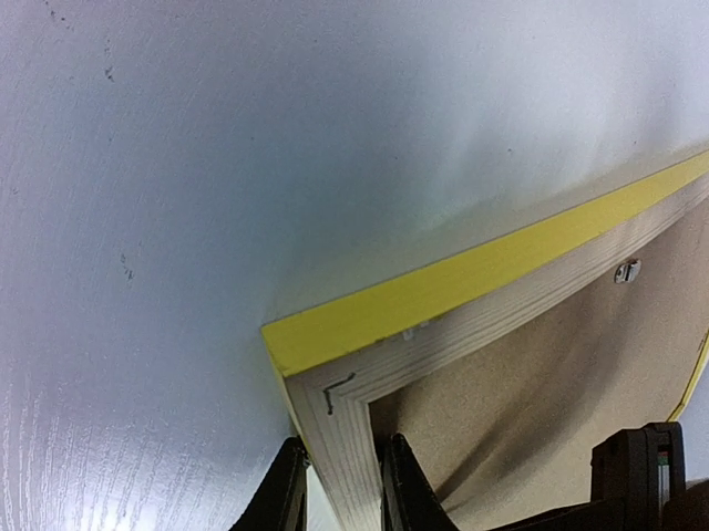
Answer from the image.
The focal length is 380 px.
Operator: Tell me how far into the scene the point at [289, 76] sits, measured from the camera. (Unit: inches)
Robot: The camera is 2.6 in from the point at [289, 76].
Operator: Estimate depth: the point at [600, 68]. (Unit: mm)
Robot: Close to 99 mm.
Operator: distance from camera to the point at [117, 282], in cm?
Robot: 6.5 cm, roughly.
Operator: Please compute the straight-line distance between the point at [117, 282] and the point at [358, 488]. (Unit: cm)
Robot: 7.7 cm
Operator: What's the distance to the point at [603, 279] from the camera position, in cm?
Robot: Approximately 11.4 cm.
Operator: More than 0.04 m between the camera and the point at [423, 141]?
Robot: Yep
